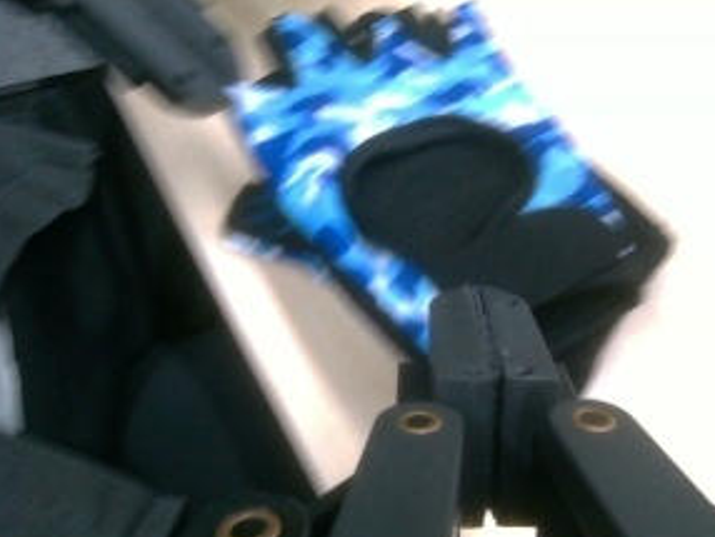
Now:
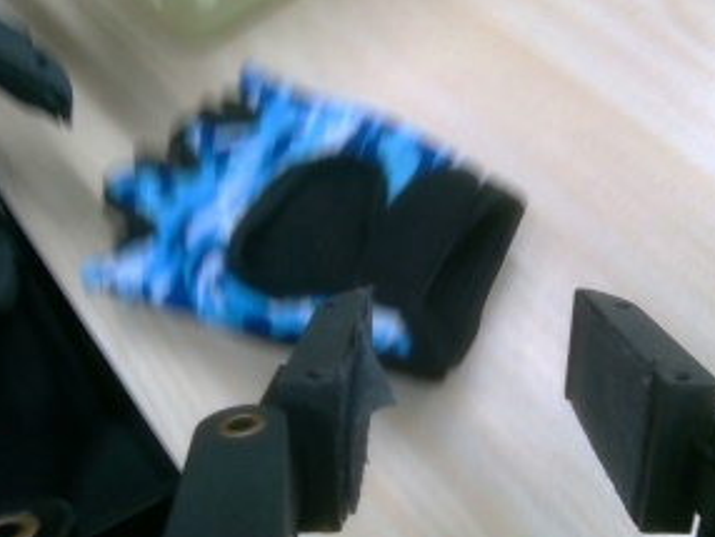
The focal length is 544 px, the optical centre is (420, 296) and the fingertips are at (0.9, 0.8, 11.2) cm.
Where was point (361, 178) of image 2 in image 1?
[509, 170]
